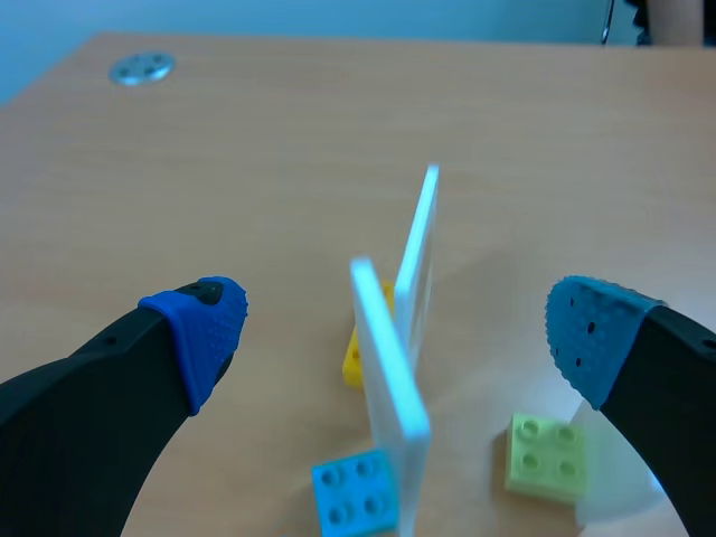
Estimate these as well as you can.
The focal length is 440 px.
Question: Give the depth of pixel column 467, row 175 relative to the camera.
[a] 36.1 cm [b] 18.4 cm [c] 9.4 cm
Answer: [a] 36.1 cm

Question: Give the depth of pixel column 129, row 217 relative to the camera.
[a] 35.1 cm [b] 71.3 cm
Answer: [a] 35.1 cm

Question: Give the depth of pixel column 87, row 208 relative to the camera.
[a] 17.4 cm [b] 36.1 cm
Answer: [b] 36.1 cm

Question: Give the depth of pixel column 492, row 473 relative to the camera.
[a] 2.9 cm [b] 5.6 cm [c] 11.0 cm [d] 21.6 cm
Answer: [d] 21.6 cm

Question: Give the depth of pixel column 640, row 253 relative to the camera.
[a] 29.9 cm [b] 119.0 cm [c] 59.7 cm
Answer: [a] 29.9 cm

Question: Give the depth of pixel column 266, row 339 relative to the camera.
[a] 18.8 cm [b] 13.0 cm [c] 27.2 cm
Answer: [c] 27.2 cm

